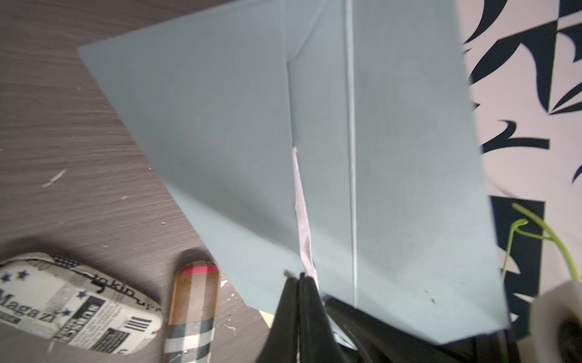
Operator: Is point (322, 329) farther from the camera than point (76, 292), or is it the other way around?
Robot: point (76, 292)
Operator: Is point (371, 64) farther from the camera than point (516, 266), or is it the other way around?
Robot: point (516, 266)
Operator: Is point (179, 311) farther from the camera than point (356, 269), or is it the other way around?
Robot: point (179, 311)
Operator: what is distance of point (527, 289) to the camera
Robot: 0.457 m
